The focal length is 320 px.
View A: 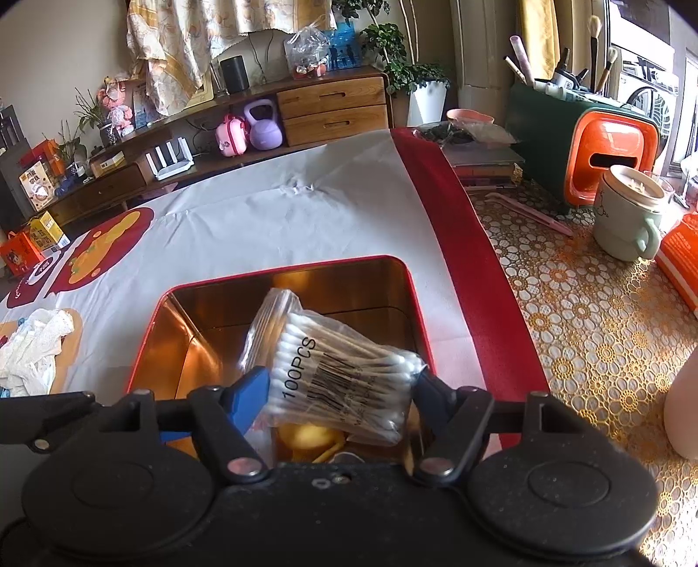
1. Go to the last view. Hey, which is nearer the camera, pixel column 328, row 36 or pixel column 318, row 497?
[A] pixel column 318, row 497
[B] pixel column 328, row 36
A
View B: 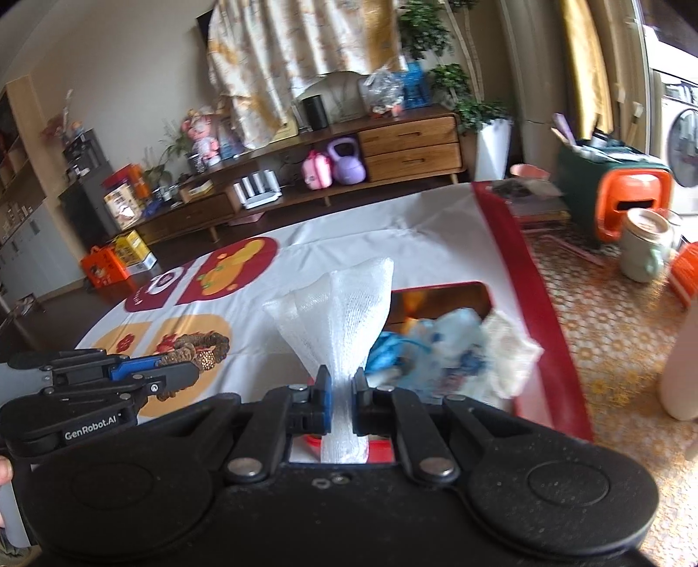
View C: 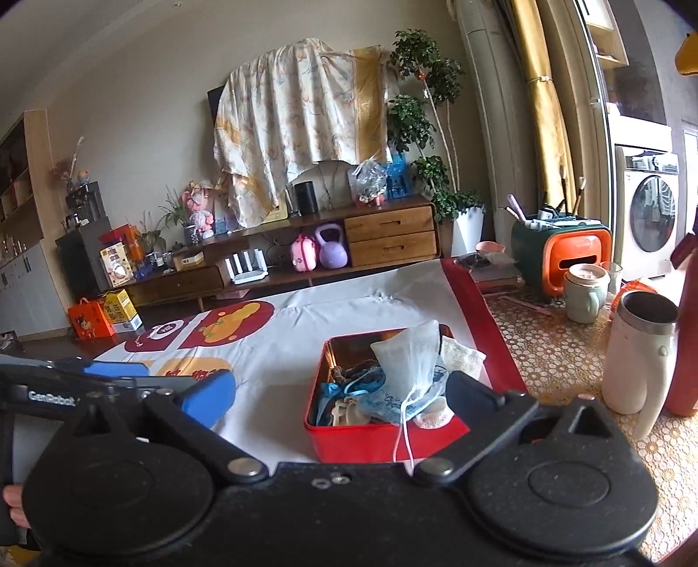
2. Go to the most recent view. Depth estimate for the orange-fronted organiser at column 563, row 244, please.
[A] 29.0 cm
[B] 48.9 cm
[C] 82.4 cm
B
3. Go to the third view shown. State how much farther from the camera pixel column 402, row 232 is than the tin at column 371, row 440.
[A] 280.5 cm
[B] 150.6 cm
B
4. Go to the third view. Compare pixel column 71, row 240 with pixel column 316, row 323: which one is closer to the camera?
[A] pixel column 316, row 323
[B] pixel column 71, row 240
A
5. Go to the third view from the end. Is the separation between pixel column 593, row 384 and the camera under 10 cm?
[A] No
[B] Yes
A
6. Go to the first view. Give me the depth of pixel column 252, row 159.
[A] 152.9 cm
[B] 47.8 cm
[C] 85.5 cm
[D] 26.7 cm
A
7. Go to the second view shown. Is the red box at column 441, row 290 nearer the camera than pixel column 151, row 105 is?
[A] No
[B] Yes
B
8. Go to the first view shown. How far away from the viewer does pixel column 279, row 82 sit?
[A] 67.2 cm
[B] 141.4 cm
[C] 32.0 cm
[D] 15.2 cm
B
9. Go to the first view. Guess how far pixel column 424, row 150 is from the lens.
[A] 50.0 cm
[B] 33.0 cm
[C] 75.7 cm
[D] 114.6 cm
B
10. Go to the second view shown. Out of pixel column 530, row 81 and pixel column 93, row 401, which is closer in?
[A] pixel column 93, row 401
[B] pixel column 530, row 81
A
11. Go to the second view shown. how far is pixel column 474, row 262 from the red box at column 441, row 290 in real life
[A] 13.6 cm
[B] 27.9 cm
A
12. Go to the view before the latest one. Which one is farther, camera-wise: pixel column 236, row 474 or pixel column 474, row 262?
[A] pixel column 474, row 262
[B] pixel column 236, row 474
A
